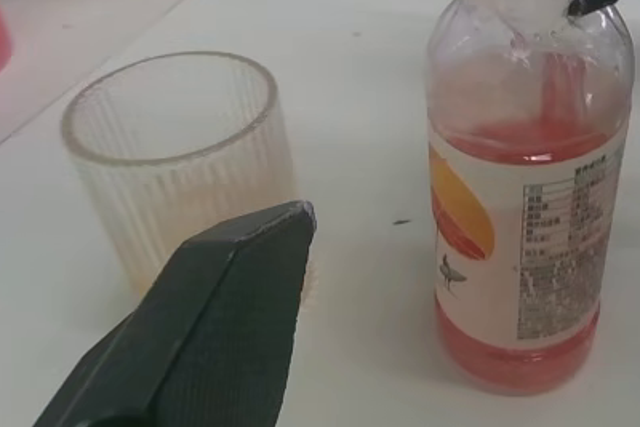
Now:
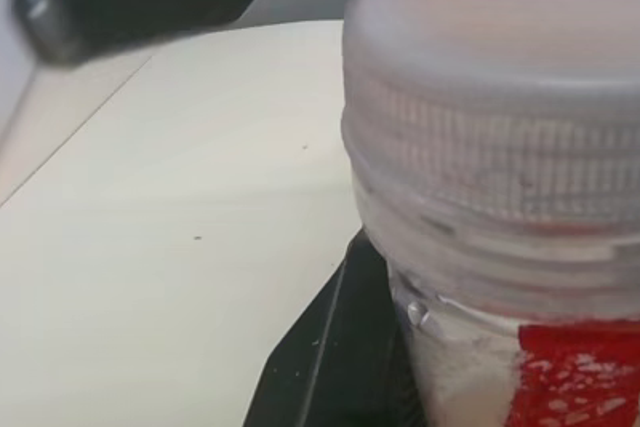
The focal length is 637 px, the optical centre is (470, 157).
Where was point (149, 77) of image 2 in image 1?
out of view
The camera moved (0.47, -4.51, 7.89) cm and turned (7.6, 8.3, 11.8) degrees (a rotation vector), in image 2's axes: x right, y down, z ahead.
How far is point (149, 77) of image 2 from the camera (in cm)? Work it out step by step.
Same point in image 1: out of view, so can't triangulate
Estimated depth ≈ 54.1 cm
